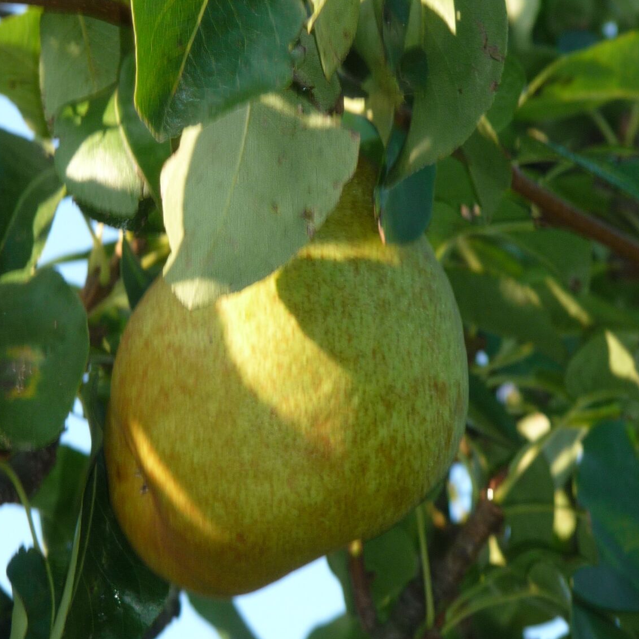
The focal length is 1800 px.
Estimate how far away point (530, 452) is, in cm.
54.7
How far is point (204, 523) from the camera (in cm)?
40.3
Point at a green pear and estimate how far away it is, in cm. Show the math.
Pixel: (287, 407)
Opposite edges: (134, 545), (439, 269)
Size in pixels = √((439 - 134)² + (545 - 269)²) = 411 px
Physical size ≈ 9.2 cm
Depth = focal length × physical size / size in pixels = 1800 × 9.2 / 411 = 40.3 cm
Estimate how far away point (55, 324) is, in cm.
42.3
